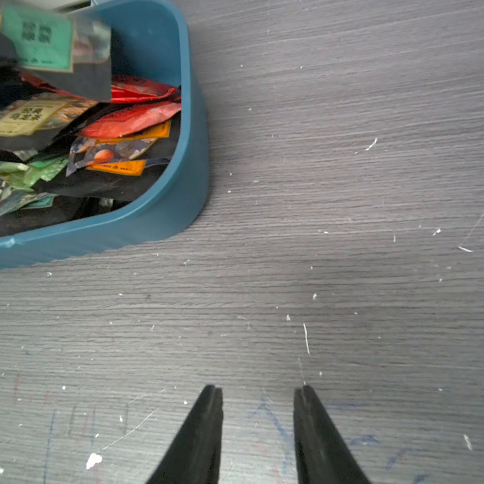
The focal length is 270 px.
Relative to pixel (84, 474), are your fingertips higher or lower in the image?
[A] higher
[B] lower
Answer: A
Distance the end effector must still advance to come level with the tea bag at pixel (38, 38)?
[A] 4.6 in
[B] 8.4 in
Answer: A
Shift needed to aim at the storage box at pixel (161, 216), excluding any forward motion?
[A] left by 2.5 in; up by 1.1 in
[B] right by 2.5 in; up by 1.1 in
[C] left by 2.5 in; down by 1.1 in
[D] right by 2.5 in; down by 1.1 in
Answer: A
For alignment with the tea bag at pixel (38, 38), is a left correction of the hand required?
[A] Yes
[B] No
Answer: A
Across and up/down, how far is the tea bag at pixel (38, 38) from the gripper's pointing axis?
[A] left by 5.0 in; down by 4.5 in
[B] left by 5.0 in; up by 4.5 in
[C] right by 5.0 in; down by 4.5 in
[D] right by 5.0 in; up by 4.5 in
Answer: B
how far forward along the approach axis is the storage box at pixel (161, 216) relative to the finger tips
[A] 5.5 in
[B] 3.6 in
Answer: B
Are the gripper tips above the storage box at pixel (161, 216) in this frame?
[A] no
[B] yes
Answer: A
